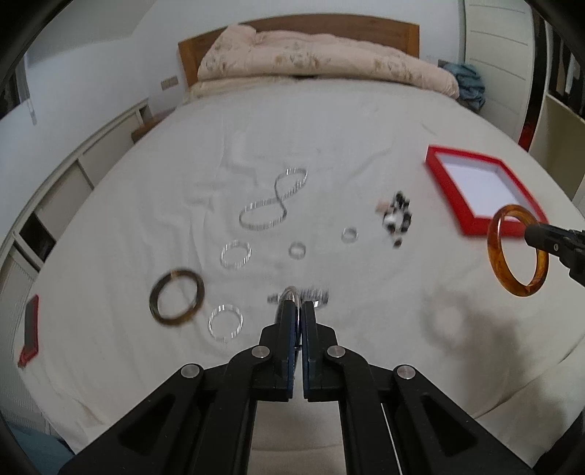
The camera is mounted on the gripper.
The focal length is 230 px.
[request] What depth does the camera see the spot at pixel (372, 70) at? Give it in inches. A rough figure will do. Number only.
[reply] 37
[request] What's the range from the camera to the spot at pixel (202, 76)? Give it in inches. A rough figure will do. Number only.
[reply] 40
[request] Which of the two, the spot at pixel (247, 90) or the spot at pixel (208, 297), is further from the camera?
[reply] spot at pixel (247, 90)
[request] Taking the spot at pixel (461, 267) as the reference, how far behind it is the spot at pixel (397, 116) in depth? Give it in inches. A rough figure will do. Number only.
[reply] 13
[request] What's the z-distance of the spot at pixel (250, 125) from the camera? Give it in inches. A rough figure will do. Number only.
[reply] 23
